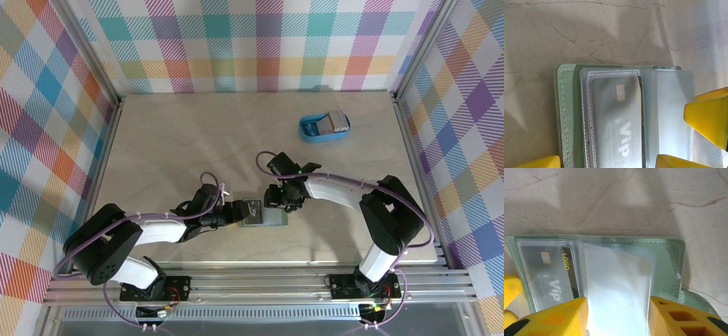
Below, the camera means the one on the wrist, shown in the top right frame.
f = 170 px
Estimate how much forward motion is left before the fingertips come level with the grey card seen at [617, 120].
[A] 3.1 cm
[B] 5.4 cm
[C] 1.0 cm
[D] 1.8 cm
A
